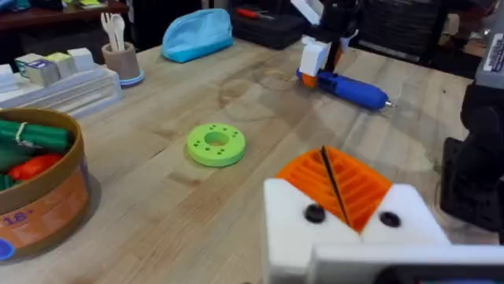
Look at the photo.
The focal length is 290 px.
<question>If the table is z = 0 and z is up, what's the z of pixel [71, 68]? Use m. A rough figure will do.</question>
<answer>0.06 m</answer>
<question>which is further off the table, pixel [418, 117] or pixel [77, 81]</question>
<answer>pixel [77, 81]</answer>
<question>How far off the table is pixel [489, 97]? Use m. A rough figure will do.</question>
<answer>0.15 m</answer>
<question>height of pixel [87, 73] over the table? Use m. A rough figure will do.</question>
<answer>0.05 m</answer>
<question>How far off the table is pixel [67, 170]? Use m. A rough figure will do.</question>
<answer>0.08 m</answer>
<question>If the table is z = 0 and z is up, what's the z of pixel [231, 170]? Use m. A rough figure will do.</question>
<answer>0.00 m</answer>
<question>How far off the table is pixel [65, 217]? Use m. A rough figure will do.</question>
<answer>0.03 m</answer>
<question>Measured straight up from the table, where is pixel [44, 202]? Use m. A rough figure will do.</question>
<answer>0.07 m</answer>
